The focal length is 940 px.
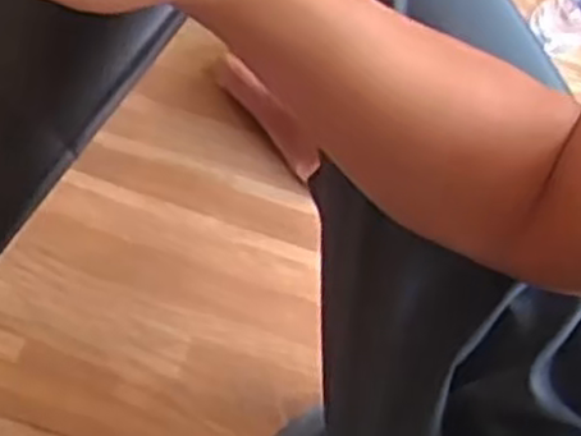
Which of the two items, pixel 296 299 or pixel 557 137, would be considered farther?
pixel 296 299

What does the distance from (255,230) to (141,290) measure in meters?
0.145

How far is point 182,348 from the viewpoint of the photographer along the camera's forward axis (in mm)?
1027

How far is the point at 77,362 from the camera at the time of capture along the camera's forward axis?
101.0 centimetres

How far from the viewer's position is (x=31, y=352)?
1007 mm

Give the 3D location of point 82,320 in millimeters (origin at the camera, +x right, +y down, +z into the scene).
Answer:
(-228, 112, 1017)

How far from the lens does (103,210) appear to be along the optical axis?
1.043 metres

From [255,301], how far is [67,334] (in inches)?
8.27

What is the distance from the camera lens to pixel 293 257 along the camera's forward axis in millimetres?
1060

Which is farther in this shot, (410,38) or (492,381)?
(492,381)

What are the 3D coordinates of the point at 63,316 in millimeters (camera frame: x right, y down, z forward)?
(-249, 108, 1018)

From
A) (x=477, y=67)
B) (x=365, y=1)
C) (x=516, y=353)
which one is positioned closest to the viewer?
(x=365, y=1)

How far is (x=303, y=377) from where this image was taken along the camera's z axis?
1.039m

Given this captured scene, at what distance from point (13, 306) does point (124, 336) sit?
0.414 feet

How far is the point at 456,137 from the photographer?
41.5cm

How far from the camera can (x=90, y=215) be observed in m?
1.040

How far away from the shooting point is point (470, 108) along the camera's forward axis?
16.27 inches

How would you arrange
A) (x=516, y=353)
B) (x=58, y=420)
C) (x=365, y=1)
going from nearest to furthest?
(x=365, y=1) → (x=516, y=353) → (x=58, y=420)

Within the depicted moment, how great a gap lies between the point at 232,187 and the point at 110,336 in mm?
217

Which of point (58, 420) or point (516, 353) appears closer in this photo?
point (516, 353)

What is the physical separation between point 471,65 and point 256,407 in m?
0.666

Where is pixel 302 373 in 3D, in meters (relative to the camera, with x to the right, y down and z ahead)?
(0.013, 0.173, 1.040)

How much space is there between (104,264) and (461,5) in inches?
22.90
